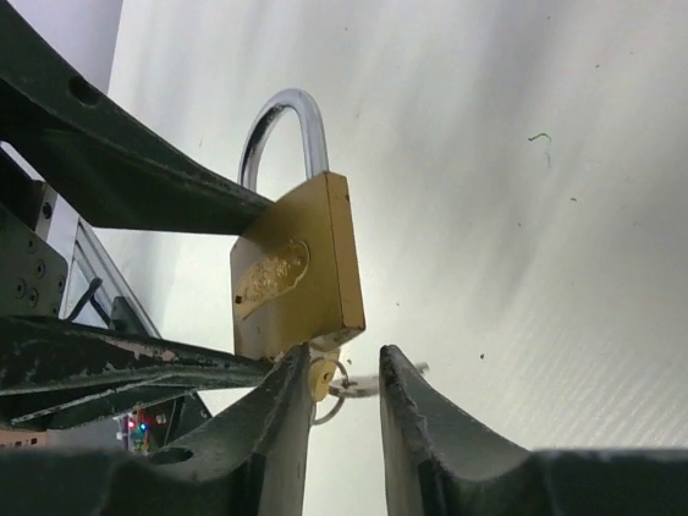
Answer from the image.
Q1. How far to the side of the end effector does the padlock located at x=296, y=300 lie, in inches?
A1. Left: 0.6 inches.

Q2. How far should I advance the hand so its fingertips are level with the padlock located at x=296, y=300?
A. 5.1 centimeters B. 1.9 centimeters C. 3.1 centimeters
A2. B

